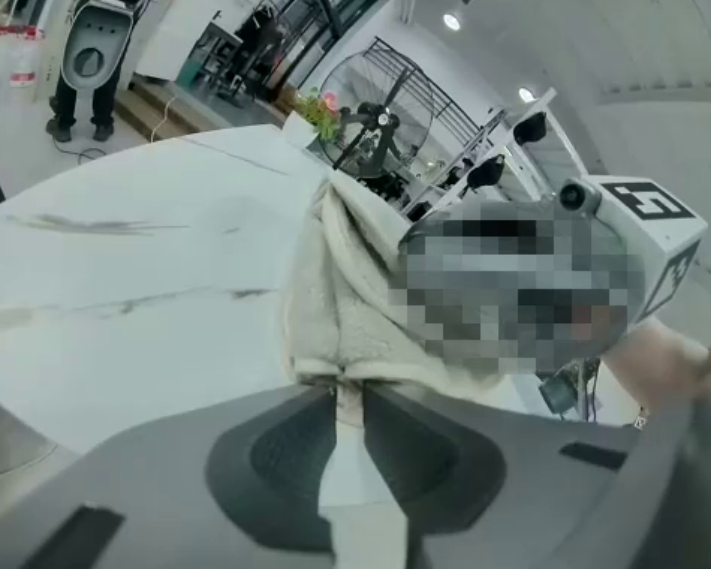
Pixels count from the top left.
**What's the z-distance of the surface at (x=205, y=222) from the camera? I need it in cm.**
13.5cm or so.

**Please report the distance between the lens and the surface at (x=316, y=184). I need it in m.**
Around 0.383m.

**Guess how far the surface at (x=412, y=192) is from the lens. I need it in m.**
I'd estimate 2.354m.

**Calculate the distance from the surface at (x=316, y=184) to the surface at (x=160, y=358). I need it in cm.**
Close to 37.7cm.

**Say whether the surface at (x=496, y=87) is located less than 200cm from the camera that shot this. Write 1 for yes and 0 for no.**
0

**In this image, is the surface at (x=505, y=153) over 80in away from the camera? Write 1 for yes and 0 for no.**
0

